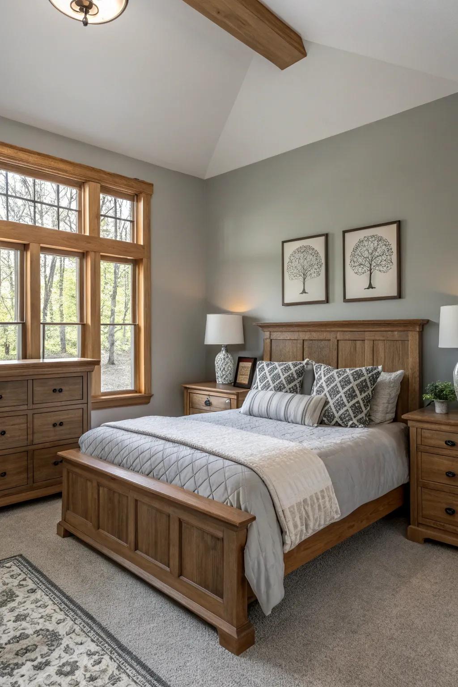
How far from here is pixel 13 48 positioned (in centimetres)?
317

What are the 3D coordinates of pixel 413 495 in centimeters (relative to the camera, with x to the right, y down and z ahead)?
(115, 94, 286)

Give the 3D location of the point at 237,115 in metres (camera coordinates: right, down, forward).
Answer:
(0.08, -2.13, 4.30)

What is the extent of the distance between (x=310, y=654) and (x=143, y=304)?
11.1ft

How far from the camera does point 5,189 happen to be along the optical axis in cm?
370

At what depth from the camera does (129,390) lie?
4.57 meters

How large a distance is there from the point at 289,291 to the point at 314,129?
1.41 meters

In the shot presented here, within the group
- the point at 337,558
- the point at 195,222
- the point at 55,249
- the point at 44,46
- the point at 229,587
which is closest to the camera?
the point at 229,587

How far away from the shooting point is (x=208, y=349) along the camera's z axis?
16.8 ft

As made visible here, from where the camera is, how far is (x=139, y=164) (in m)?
4.51

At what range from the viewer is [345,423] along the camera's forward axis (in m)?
3.06

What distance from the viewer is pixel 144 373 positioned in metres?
4.54

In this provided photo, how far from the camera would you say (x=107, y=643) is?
1.86 m

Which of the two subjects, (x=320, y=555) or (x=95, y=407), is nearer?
(x=320, y=555)

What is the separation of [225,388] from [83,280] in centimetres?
164

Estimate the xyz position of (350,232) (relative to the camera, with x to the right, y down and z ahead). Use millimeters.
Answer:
(1006, -918, 3799)

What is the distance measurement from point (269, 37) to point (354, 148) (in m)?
1.08

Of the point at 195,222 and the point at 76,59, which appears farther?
the point at 195,222

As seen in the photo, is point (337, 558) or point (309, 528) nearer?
point (309, 528)

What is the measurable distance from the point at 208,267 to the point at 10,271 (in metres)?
2.08

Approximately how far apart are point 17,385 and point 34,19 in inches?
96.6

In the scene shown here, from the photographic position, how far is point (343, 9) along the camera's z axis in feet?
8.98

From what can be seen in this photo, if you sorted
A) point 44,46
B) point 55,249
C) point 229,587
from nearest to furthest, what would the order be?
point 229,587
point 44,46
point 55,249
